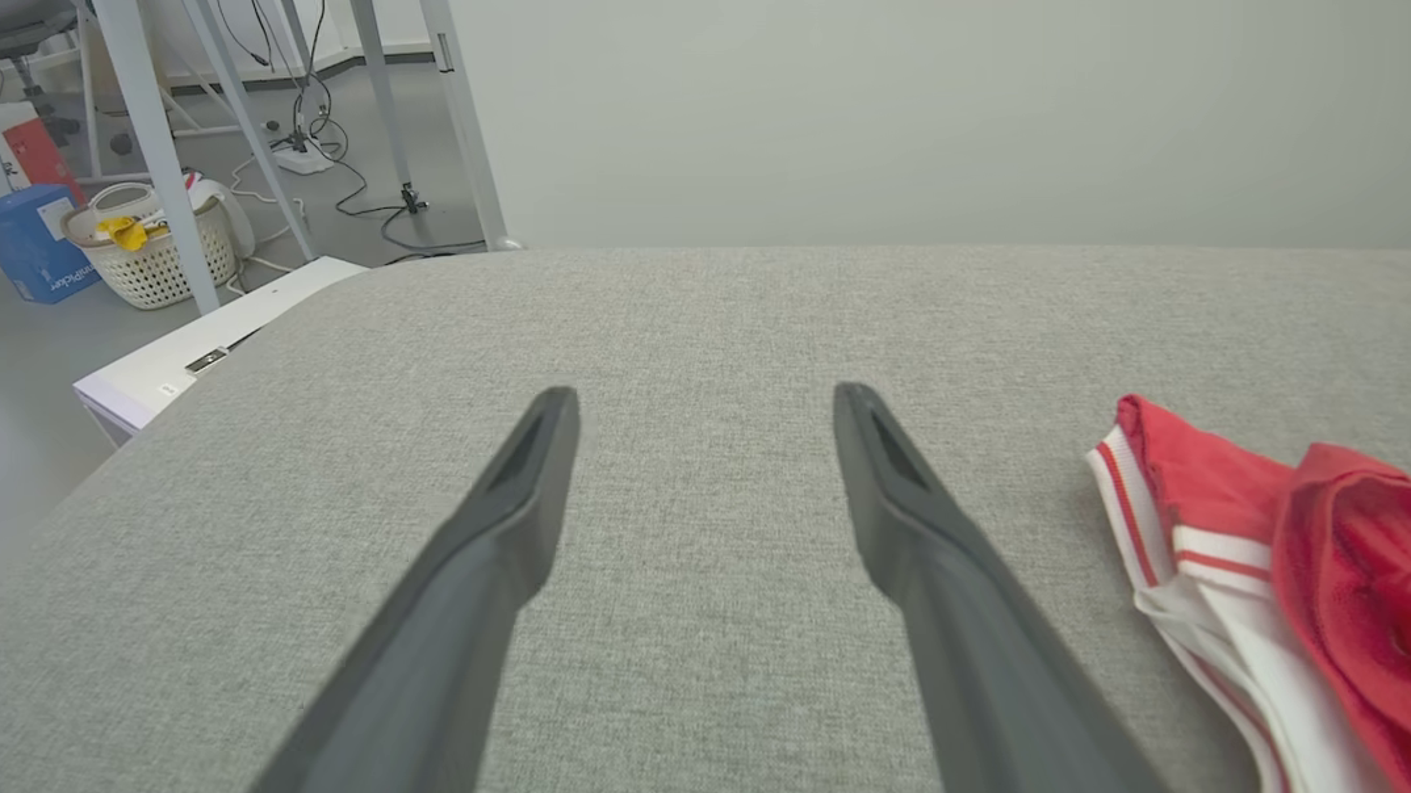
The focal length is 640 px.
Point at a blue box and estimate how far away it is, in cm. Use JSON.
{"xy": [47, 269], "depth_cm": 119.3}
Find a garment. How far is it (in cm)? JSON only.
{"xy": [1192, 492], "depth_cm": 17.5}
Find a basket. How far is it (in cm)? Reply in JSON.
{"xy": [141, 273], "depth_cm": 109.6}
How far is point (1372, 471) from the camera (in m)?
0.152
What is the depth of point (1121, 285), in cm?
31.9
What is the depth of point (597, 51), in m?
0.527
